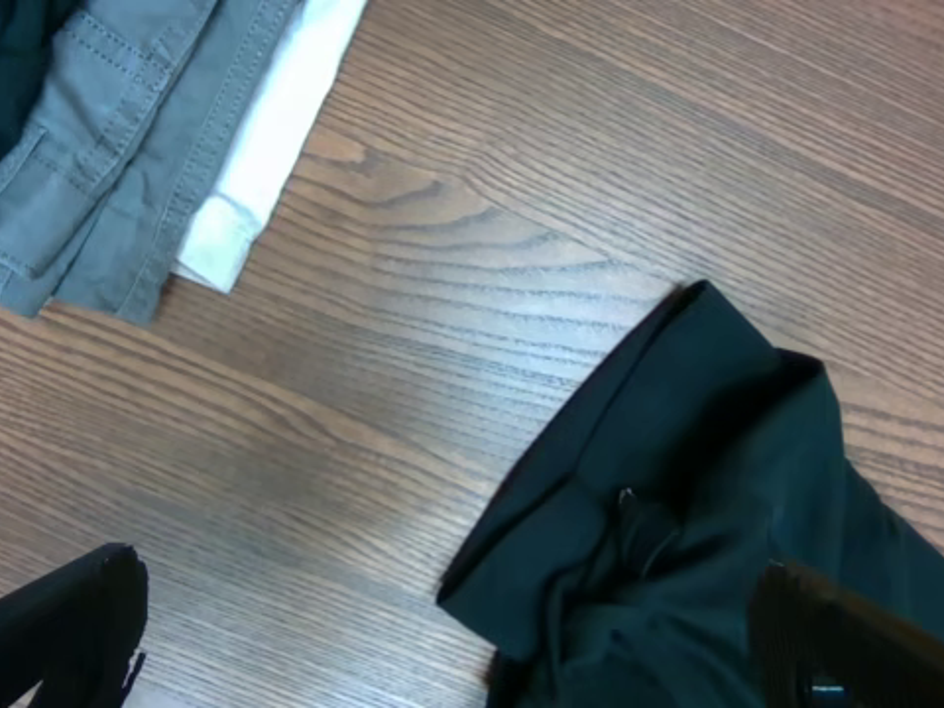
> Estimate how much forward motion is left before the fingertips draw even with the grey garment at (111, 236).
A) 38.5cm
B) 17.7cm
B
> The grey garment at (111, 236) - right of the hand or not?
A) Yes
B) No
B
